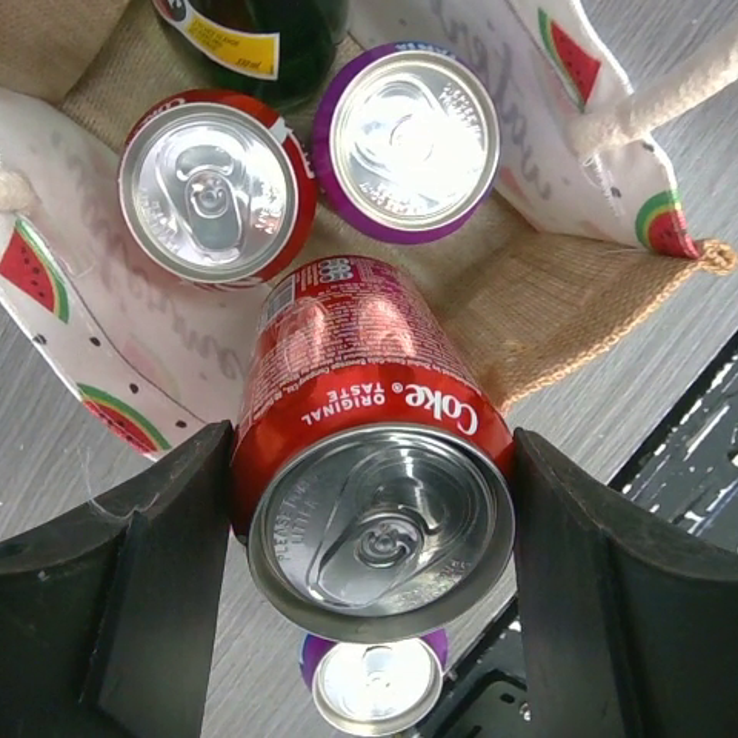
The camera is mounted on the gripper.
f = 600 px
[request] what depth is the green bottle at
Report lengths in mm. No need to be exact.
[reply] Maybe 175 mm.
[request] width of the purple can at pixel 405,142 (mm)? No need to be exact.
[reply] Just about 60 mm.
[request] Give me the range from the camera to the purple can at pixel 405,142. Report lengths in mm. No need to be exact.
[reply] The camera is 189 mm from the purple can at pixel 405,142.
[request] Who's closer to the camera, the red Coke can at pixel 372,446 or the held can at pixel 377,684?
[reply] Closer: the red Coke can
